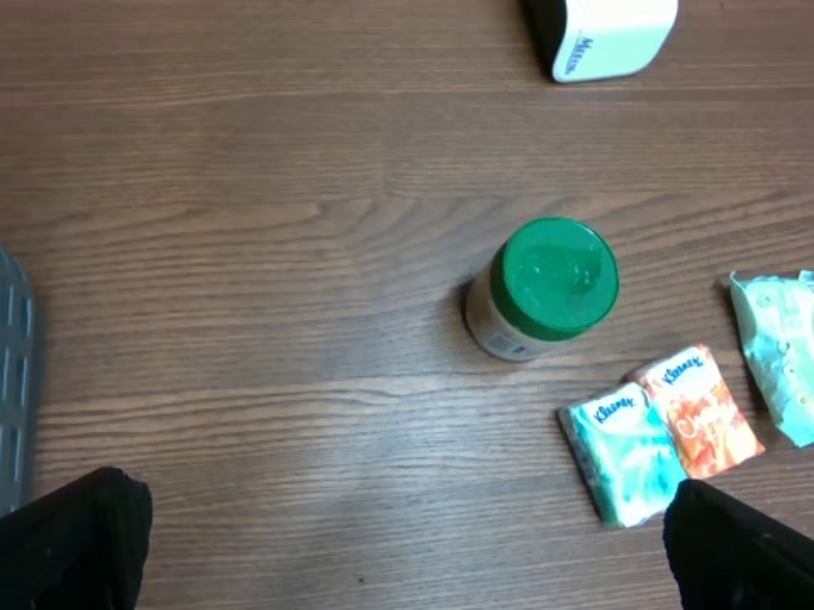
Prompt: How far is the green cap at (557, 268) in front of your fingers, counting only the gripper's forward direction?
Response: 20 cm.

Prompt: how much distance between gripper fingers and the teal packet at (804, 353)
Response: 38 cm.

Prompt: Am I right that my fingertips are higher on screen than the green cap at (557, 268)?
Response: No.

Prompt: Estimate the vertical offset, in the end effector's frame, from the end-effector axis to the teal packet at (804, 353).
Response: Down by 12 cm.

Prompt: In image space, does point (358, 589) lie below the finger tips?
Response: Yes.

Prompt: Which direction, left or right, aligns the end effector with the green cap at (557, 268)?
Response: Right.

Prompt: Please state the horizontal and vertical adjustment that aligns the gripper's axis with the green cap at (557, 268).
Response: Right by 8 cm, down by 4 cm.

